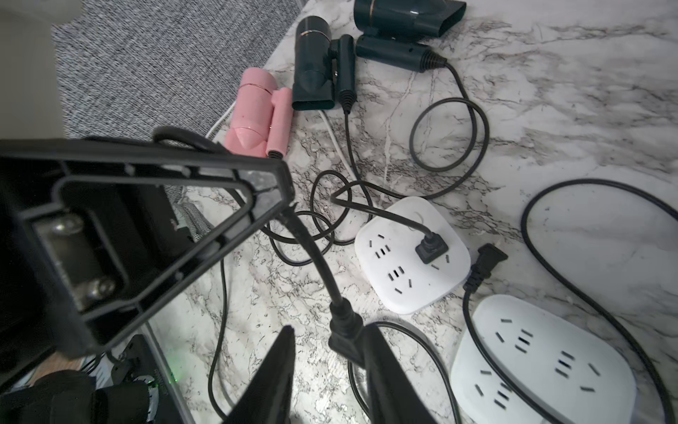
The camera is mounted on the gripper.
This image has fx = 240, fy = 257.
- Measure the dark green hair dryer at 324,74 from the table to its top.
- Roughly 6.2 cm
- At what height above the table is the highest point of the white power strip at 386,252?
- Roughly 3.0 cm
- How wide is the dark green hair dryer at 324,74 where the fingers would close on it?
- Roughly 9.8 cm
